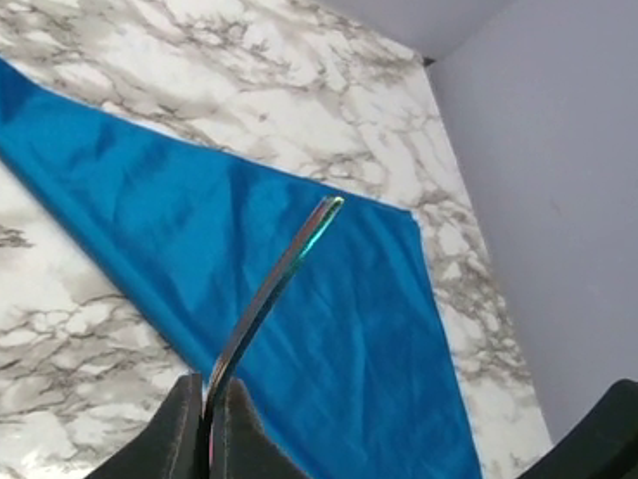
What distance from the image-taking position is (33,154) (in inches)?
16.24

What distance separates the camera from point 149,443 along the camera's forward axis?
10.1cm

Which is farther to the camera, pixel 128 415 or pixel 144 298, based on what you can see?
pixel 144 298

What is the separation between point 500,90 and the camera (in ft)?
2.88

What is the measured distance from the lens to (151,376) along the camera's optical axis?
40.9cm

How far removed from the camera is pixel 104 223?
1.407ft

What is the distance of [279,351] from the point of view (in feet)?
1.63

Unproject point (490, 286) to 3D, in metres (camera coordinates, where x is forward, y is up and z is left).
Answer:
(0.778, -0.054, -0.188)

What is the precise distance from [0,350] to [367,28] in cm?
61.7

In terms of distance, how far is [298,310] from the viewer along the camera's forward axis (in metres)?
0.53

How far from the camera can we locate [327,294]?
1.848 ft

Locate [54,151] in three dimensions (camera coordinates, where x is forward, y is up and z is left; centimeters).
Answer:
(42.8, 5.7, 17.0)

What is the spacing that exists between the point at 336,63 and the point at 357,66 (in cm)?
3.7

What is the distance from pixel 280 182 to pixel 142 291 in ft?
0.64

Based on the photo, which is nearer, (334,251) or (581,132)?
(334,251)

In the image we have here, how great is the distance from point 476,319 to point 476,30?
0.40 metres

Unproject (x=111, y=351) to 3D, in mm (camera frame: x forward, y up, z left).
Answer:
(396, -68, 126)

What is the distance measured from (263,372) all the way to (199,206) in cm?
13.1

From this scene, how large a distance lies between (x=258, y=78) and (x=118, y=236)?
25.6 cm

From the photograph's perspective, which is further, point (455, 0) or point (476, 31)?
point (476, 31)

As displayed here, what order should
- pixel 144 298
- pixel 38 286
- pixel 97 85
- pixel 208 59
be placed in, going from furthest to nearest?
pixel 208 59
pixel 97 85
pixel 144 298
pixel 38 286

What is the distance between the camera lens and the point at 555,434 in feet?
2.50

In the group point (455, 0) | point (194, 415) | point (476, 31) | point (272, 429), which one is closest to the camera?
point (194, 415)
